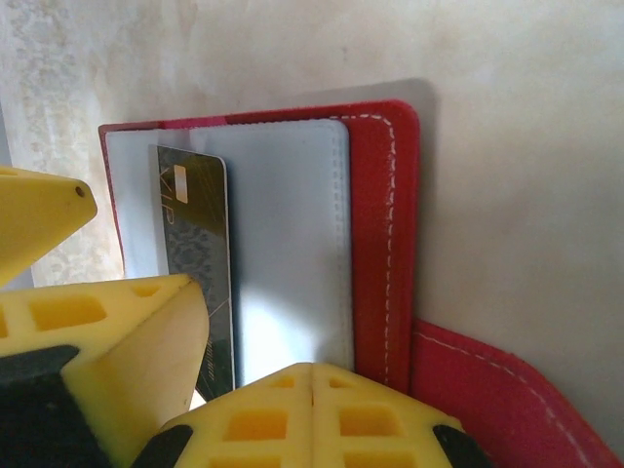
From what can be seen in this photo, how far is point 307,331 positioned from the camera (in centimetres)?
9.1

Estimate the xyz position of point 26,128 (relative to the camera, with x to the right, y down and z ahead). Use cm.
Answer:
(-26.4, -10.2, 35.1)

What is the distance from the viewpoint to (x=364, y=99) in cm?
7.6

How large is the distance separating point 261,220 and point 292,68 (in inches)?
1.44

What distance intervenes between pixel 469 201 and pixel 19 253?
0.514 ft

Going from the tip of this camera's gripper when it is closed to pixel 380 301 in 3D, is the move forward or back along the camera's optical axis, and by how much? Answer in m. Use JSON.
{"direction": "back", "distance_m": 0.017}

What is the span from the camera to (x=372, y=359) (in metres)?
0.08

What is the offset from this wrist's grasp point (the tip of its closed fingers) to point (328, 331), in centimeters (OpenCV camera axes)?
(0.3, -1.4, -0.8)

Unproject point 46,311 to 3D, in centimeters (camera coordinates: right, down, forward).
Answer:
(-4.2, 1.2, 6.0)

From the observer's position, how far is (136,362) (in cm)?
5.7

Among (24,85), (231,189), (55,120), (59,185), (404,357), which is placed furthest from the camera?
(24,85)

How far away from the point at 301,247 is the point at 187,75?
0.08 m

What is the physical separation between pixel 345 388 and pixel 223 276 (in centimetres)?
4.8

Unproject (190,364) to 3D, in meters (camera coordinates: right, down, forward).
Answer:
(-0.025, 0.026, 0.078)

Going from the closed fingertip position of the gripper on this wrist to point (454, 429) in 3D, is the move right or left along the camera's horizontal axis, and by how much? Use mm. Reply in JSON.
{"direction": "right", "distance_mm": 23}

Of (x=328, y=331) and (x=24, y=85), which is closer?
(x=328, y=331)

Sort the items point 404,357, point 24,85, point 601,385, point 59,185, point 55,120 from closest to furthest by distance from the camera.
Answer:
point 601,385, point 404,357, point 59,185, point 55,120, point 24,85

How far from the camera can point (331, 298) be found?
0.272 feet

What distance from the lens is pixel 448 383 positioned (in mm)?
72

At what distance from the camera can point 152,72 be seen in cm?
14.3

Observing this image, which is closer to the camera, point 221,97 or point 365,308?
point 365,308

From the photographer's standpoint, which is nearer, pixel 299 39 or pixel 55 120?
pixel 299 39

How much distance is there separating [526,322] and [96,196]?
0.23m

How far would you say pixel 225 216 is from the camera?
101mm

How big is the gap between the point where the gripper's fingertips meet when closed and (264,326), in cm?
2.0

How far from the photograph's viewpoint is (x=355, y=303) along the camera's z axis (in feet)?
0.27

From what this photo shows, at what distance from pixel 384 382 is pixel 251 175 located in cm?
5.6
